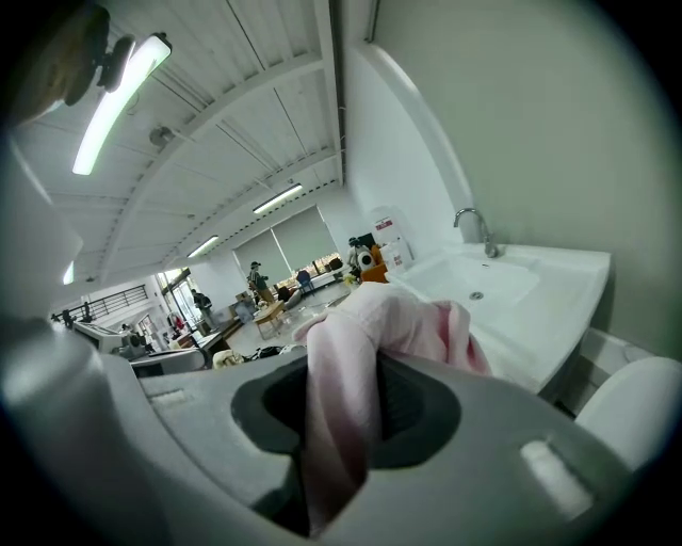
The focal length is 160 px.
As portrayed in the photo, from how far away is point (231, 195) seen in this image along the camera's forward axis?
9.008ft

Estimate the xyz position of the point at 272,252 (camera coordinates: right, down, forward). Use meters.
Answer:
(-2.411, -0.528, 5.180)

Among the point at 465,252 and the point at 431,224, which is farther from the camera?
the point at 431,224

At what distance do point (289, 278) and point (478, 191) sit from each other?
543.0 centimetres

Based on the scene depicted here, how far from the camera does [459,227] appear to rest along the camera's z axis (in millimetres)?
873

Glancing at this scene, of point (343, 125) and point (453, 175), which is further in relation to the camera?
point (343, 125)

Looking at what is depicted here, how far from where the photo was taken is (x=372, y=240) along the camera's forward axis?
4.522 metres

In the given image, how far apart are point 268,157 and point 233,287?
4.570m

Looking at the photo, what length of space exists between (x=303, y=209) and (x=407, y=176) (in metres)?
4.288

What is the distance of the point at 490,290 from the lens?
0.611m

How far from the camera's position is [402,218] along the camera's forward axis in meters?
1.776

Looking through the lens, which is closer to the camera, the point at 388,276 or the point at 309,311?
the point at 388,276

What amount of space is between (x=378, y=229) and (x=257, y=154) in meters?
2.264

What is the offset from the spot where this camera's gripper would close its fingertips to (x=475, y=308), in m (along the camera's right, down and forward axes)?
(0.601, 0.131, 0.483)

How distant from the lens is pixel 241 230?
4.881 metres

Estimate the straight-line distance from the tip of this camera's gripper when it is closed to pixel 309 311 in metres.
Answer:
3.777

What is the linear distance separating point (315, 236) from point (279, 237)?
123.3 cm

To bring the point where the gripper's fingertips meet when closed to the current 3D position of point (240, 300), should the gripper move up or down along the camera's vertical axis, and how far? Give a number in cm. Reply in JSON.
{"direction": "down", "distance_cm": 111.0}

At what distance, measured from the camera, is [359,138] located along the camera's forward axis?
1.803 metres

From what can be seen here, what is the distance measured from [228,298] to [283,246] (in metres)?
2.804

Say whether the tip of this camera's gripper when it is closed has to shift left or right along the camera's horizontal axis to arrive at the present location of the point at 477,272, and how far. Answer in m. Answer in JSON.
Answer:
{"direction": "right", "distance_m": 0.707}

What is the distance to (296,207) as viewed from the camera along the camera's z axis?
16.080 feet

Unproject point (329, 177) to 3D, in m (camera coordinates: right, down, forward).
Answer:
(-0.398, -2.665, 4.376)

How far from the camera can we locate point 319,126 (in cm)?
208.6

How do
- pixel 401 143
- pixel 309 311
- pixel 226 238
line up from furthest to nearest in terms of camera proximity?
pixel 226 238, pixel 309 311, pixel 401 143

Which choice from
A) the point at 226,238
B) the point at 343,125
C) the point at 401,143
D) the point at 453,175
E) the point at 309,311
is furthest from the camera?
the point at 226,238

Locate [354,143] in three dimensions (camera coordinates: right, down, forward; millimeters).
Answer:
(171, -1931, 2130)
